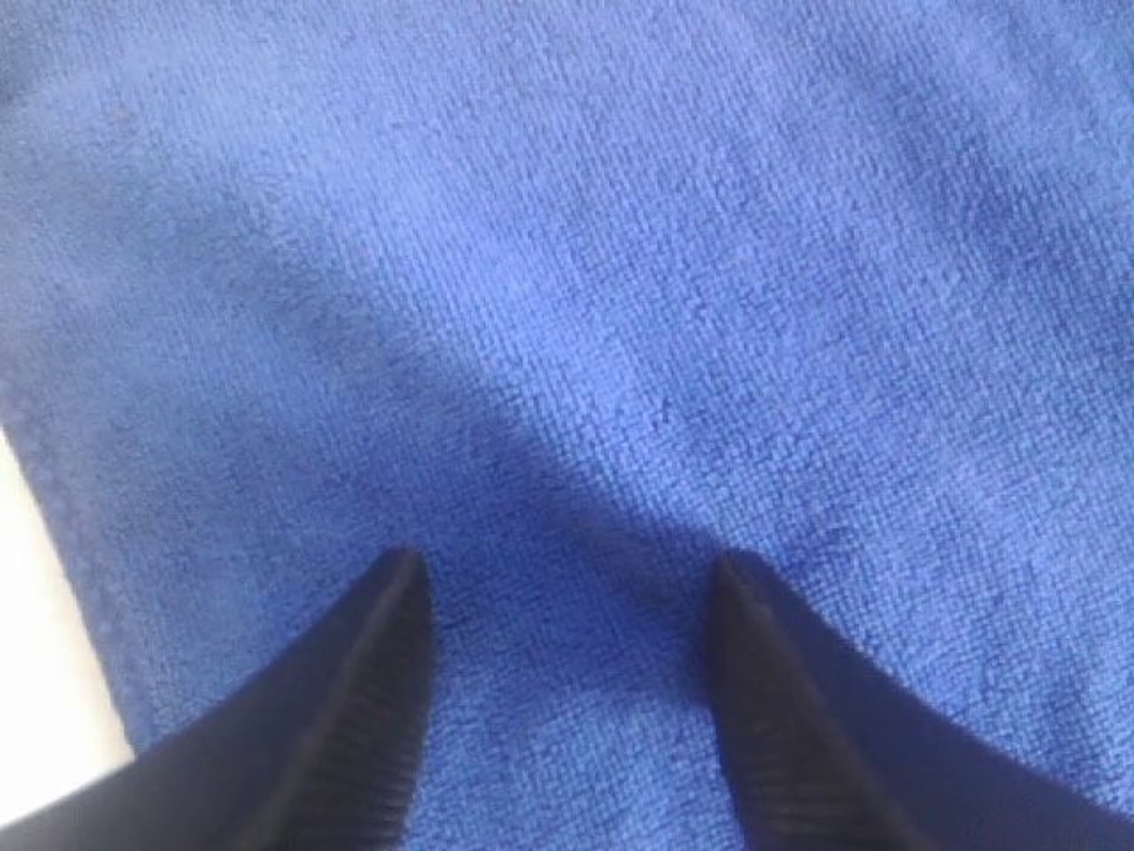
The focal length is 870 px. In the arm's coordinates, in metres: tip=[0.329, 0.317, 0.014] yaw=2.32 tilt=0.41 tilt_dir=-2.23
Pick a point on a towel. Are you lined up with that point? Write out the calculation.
Towel: at (583, 266)
Going straight down, the gripper lands at: (576, 636)
Offset right in the image ≈ 0.001 m
Offset up in the image ≈ 0.051 m
Image right, in the arm's axes = (cos(yaw), sin(yaw)) = (cos(2.32), sin(2.32)) = (-0.681, 0.732)
Image up, in the arm's axes = (-sin(yaw), cos(yaw)) = (-0.732, -0.681)
Move = offset right × image right + offset up × image up = 0.001 × (-0.681, 0.732) + 0.051 × (-0.732, -0.681) = (-0.038, -0.034) m
New position = tip + move = (0.329, 0.317) + (-0.038, -0.034) = (0.291, 0.283) m
Length of the move = √((-0.038)² + (-0.034)²) = 0.051 m
Lined up (within 0.02 m)? 0.051 ≥ 0.02, so no
